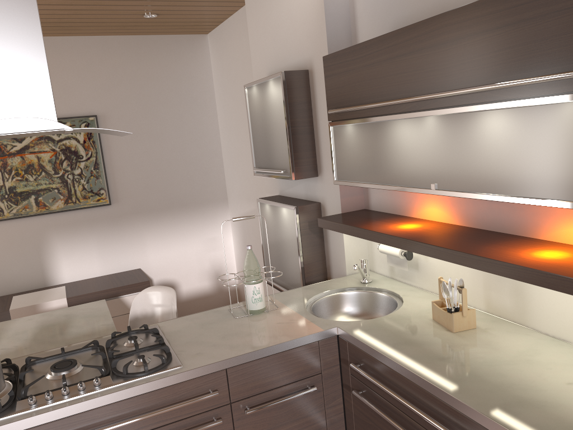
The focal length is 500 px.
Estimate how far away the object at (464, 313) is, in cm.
196.6
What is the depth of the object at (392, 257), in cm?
246.4
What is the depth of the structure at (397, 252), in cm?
245.5
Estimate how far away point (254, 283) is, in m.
2.257
